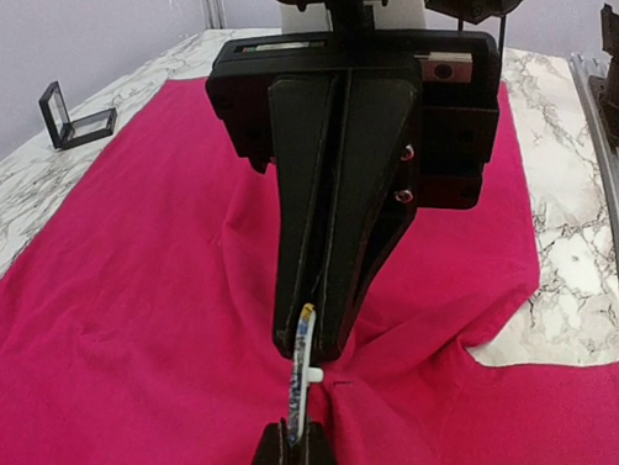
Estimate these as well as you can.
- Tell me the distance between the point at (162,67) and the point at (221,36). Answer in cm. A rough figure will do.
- 16 centimeters.
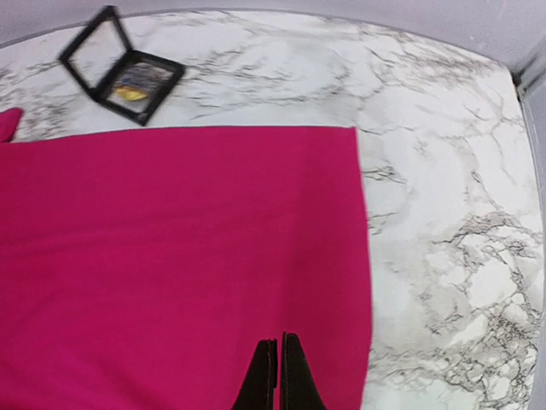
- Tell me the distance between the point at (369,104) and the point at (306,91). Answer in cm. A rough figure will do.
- 6 centimeters.
